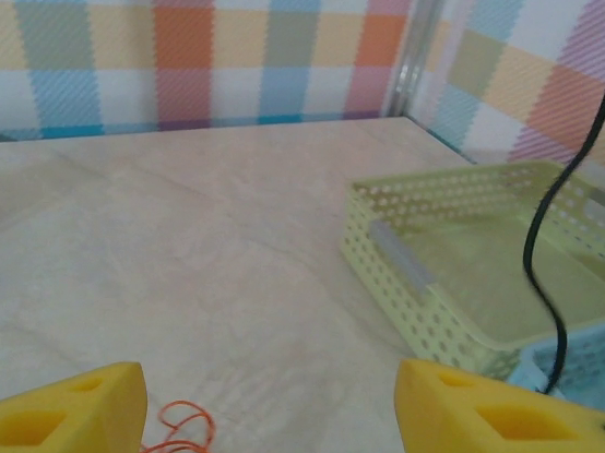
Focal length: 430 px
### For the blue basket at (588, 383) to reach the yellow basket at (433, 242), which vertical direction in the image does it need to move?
Up

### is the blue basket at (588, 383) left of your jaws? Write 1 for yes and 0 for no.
0

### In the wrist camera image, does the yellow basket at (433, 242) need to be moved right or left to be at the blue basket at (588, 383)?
Right

